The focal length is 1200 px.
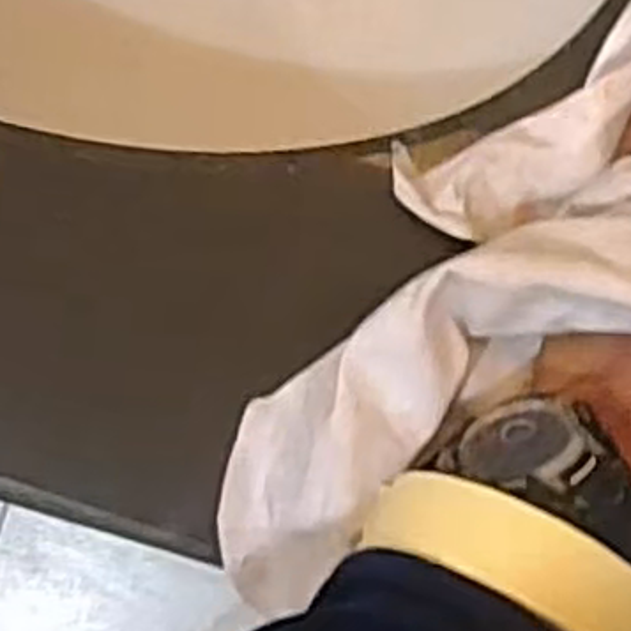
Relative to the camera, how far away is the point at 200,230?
2.110 feet

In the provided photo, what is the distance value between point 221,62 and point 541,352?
0.30 metres

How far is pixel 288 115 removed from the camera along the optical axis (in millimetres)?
645

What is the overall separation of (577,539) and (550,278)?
7.8 cm

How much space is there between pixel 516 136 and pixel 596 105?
0.099 ft

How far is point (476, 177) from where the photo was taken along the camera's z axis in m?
0.41

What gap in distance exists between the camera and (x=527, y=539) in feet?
1.10

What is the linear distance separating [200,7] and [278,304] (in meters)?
0.17

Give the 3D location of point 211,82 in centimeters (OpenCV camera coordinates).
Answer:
(-5.6, -12.4, 63.8)

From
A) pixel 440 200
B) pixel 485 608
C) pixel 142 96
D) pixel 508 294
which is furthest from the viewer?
pixel 142 96

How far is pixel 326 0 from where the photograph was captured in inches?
25.52

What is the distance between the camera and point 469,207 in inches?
16.36

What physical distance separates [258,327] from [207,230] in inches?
2.45

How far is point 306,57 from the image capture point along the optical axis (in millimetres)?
650

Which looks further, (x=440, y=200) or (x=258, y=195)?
(x=258, y=195)

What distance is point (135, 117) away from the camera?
62.2 cm

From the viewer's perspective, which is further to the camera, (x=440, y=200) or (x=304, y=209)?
(x=304, y=209)

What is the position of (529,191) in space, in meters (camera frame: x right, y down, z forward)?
(0.076, -0.044, 0.419)

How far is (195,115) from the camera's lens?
63.3 cm

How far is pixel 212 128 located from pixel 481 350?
265 millimetres

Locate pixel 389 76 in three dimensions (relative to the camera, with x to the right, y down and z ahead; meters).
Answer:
(0.041, -0.132, 0.657)

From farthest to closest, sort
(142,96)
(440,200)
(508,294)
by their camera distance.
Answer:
(142,96), (440,200), (508,294)
